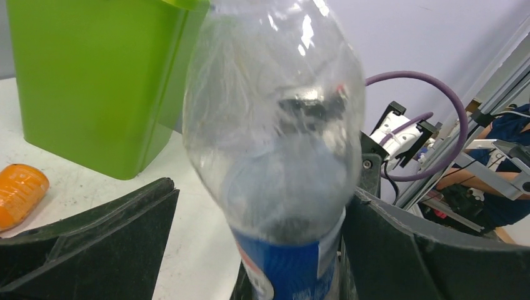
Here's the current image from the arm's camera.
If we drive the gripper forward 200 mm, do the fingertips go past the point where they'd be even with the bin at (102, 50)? No
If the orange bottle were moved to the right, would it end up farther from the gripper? No
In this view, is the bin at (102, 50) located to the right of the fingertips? No
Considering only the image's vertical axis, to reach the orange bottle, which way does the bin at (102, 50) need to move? down
